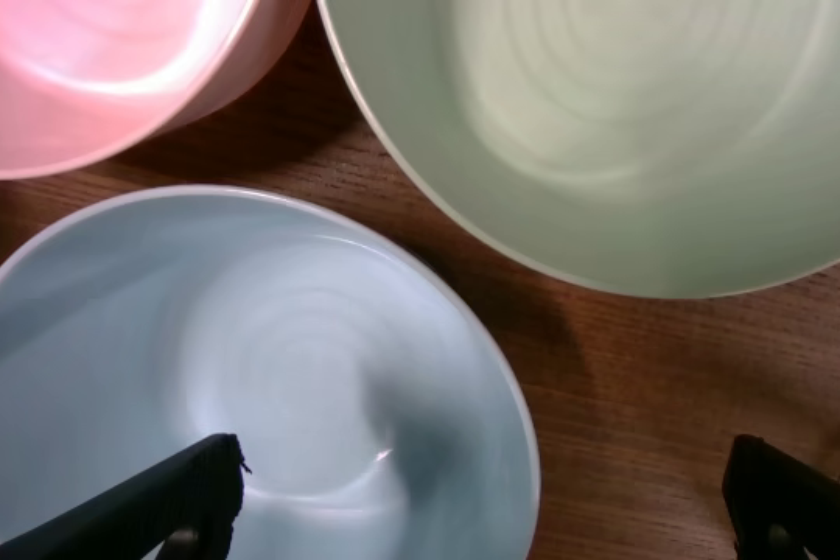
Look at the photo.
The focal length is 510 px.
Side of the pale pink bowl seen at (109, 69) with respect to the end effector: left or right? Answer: left
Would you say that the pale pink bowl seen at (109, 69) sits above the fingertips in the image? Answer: yep
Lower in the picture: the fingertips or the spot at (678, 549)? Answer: the spot at (678, 549)
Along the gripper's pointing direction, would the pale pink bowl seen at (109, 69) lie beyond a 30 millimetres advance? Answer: yep
